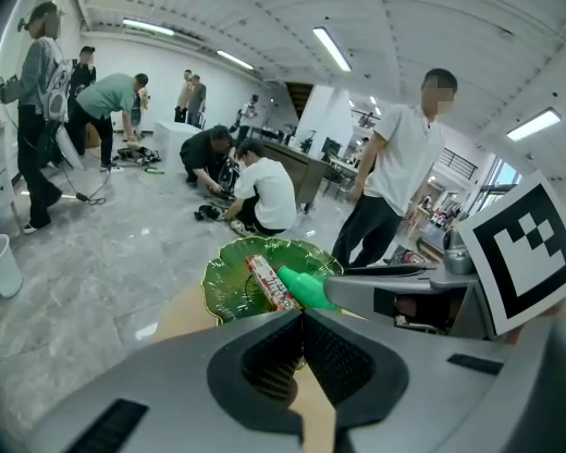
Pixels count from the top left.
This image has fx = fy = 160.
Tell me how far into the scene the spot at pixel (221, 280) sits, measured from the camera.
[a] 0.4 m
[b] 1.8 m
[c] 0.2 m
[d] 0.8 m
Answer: c
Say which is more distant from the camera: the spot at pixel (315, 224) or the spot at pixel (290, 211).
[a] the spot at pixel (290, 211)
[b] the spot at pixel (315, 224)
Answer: b
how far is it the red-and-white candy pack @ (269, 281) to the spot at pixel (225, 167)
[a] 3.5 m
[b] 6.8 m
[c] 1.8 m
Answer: c
